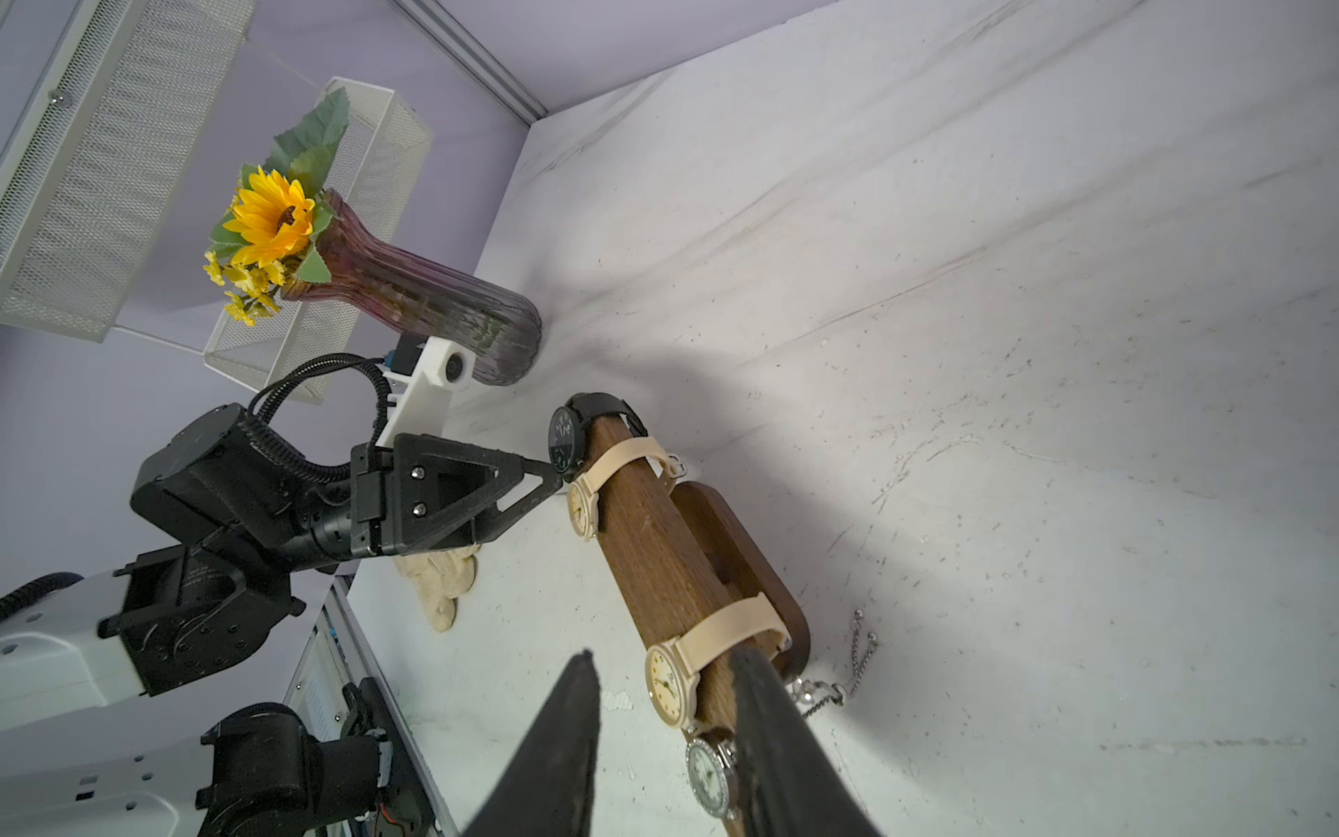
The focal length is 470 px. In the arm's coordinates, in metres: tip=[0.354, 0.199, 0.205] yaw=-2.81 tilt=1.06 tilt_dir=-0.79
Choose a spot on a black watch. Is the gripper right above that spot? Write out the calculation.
Black watch: pixel (565, 439)
Spot straight below the gripper: (896, 662)
Error right in the picture ~ -0.149 m
Error up in the picture ~ 0.114 m
Picture right, in the arm's axes = (cos(yaw), sin(yaw)) = (cos(-2.81), sin(-2.81)) = (-0.946, -0.326)
Picture up, in the arm's axes = (-sin(yaw), cos(yaw)) = (0.326, -0.946)
Move = error right * picture right + error up * picture up = -0.149 * (-0.946, -0.326) + 0.114 * (0.326, -0.946) = (0.178, -0.059) m
Target = tip + move = (0.354, 0.199) + (0.178, -0.059) = (0.532, 0.140) m
Distance to move = sqrt(0.178**2 + (-0.059)**2) = 0.188 m
Lined up (within 0.02 m)? 0.188 >= 0.02, so no
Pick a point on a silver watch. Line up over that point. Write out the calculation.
Silver watch: pixel (706, 771)
Spot straight below the gripper: (896, 662)
Error right in the picture ~ -0.057 m
Error up in the picture ~ -0.036 m
Picture right, in the arm's axes = (cos(yaw), sin(yaw)) = (cos(-2.81), sin(-2.81)) = (-0.946, -0.326)
Picture up, in the arm's axes = (-sin(yaw), cos(yaw)) = (0.326, -0.946)
Move = error right * picture right + error up * picture up = -0.057 * (-0.946, -0.326) + (-0.036) * (0.326, -0.946) = (0.042, 0.053) m
Target = tip + move = (0.354, 0.199) + (0.042, 0.053) = (0.396, 0.252) m
Distance to move = sqrt(0.042**2 + 0.053**2) = 0.068 m
Lined up before moving (within 0.02 m)? 0.068 >= 0.02, so no
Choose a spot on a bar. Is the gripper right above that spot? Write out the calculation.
Bar: pixel (651, 551)
Spot straight below the gripper: (896, 662)
Error right in the picture ~ -0.087 m
Error up in the picture ~ 0.046 m
Picture right, in the arm's axes = (cos(yaw), sin(yaw)) = (cos(-2.81), sin(-2.81)) = (-0.946, -0.326)
Picture up, in the arm's axes = (-sin(yaw), cos(yaw)) = (0.326, -0.946)
Move = error right * picture right + error up * picture up = -0.087 * (-0.946, -0.326) + 0.046 * (0.326, -0.946) = (0.097, -0.015) m
Target = tip + move = (0.354, 0.199) + (0.097, -0.015) = (0.451, 0.184) m
Distance to move = sqrt(0.097**2 + (-0.015)**2) = 0.098 m
Lined up (within 0.02 m)? 0.098 >= 0.02, so no
